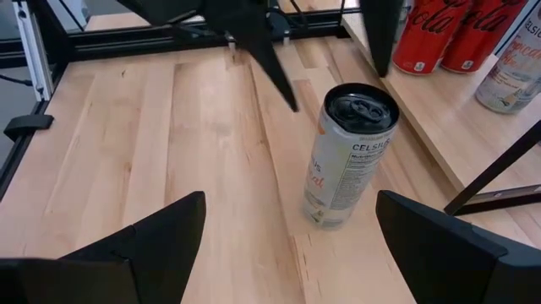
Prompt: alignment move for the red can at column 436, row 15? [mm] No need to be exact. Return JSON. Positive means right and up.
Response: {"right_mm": 197, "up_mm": 97}

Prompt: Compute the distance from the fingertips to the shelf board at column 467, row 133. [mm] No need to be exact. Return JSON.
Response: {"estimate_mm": 325}

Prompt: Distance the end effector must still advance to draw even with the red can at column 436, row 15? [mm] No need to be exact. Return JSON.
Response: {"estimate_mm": 276}

